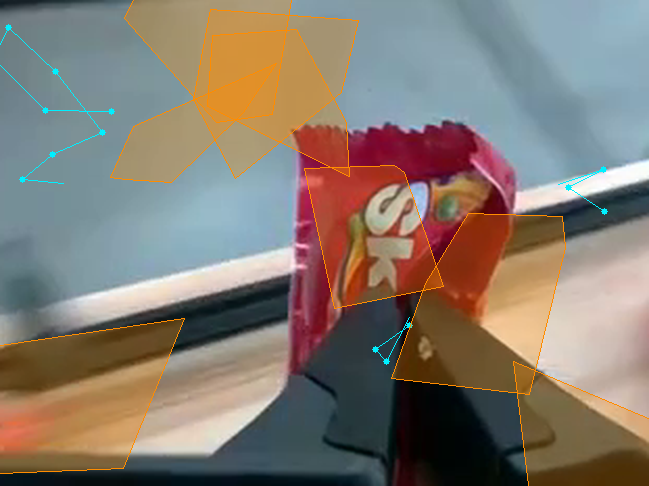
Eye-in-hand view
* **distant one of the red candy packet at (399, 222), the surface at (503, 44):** surface at (503, 44)
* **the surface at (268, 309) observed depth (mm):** 374
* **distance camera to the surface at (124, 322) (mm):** 348
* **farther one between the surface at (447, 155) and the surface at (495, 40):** surface at (495, 40)
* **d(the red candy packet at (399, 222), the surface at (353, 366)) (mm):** 39
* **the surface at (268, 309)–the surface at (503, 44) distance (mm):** 1805
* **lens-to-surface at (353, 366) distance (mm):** 77
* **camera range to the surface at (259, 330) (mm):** 374
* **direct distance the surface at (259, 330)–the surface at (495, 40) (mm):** 1814
